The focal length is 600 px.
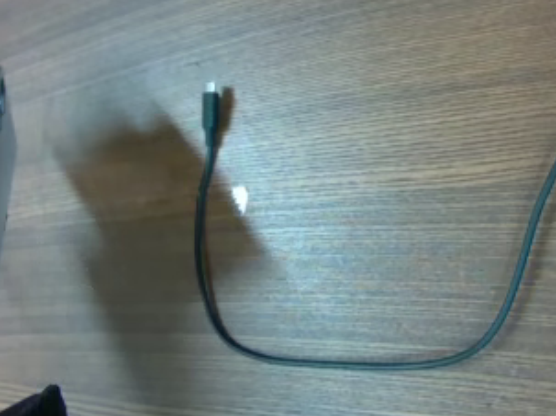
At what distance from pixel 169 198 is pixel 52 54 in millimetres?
177

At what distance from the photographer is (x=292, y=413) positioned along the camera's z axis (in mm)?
341

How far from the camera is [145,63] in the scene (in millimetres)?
436

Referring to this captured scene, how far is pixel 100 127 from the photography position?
0.45 m

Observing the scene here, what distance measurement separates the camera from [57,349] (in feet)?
1.48

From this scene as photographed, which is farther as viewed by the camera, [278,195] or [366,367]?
[278,195]

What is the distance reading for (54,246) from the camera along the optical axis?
46.5 cm

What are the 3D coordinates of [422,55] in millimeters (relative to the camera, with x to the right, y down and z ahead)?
(81, -84, 322)

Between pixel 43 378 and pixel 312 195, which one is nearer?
pixel 312 195

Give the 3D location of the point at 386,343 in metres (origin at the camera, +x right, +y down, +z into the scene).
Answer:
(0.059, 0.073, 0.315)

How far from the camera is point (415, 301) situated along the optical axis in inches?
12.17

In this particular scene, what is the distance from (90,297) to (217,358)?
118mm

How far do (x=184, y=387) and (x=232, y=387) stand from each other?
0.04 m

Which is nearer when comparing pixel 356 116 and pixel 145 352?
pixel 356 116

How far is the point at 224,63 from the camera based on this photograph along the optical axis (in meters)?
0.40

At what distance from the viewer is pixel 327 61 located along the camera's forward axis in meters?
0.35

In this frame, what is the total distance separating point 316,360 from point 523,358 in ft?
0.38
